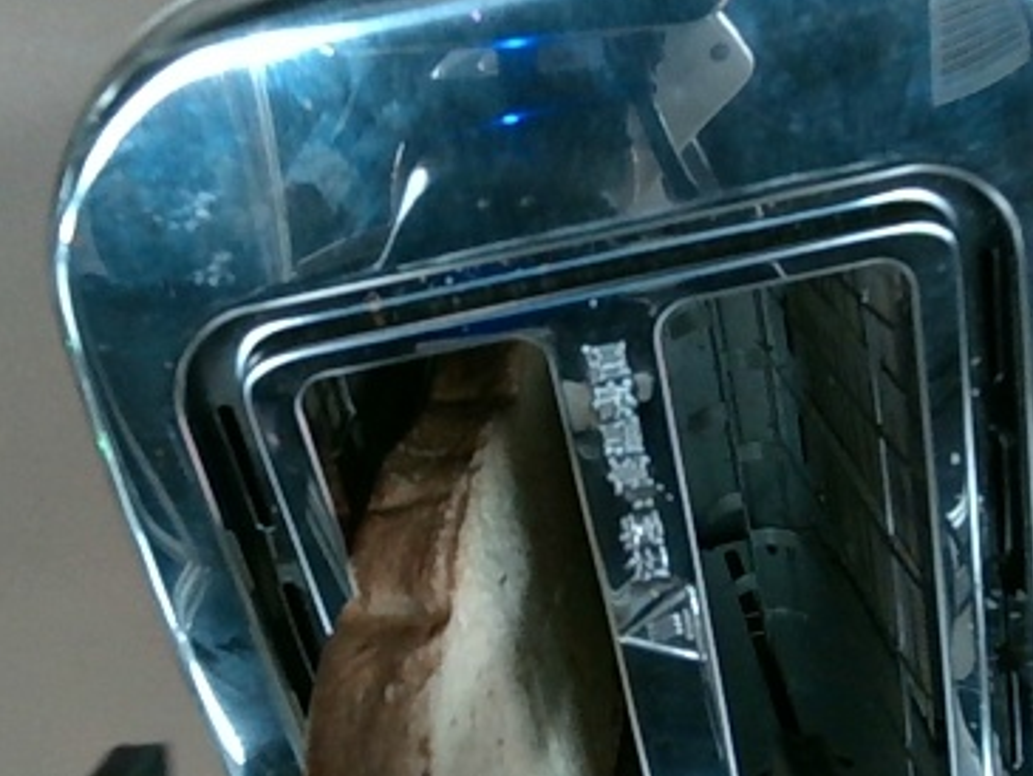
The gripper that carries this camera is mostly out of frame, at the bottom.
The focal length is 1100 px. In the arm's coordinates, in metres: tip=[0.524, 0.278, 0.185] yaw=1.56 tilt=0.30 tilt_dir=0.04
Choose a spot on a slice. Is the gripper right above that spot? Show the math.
Slice: at (465, 698)
Spot straight below the gripper: (477, 769)
Offset right in the image: about -0.001 m
Offset up in the image: about 0.018 m
Image right, in the arm's axes = (cos(yaw), sin(yaw)) = (cos(1.56), sin(1.56)) = (0.011, 1.000)
Image up, in the arm's axes = (-sin(yaw), cos(yaw)) = (-1.000, 0.011)
Move = offset right * image right + offset up * image up = -0.001 * (0.011, 1.000) + 0.018 * (-1.000, 0.011) = (-0.018, -0.001) m
Target = tip + move = (0.524, 0.278) + (-0.018, -0.001) = (0.506, 0.277) m
Distance to move = sqrt((-0.018)^2 + (-0.001)^2) = 0.018 m
Lined up (within 0.02 m)? 0.018 < 0.02, so yes
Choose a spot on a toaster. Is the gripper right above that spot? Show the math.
Toaster: at (728, 131)
Spot straight below the gripper: (477, 769)
Offset right in the image: about 0.036 m
Offset up in the image: about 0.092 m
Image right, in the arm's axes = (cos(yaw), sin(yaw)) = (cos(1.56), sin(1.56)) = (0.011, 1.000)
Image up, in the arm's axes = (-sin(yaw), cos(yaw)) = (-1.000, 0.011)
Move = offset right * image right + offset up * image up = 0.036 * (0.011, 1.000) + 0.092 * (-1.000, 0.011) = (-0.092, 0.037) m
Target = tip + move = (0.524, 0.278) + (-0.092, 0.037) = (0.432, 0.315) m
Distance to move = sqrt((-0.092)^2 + 0.037^2) = 0.099 m
Lined up (within 0.02 m)? 0.099 >= 0.02, so no
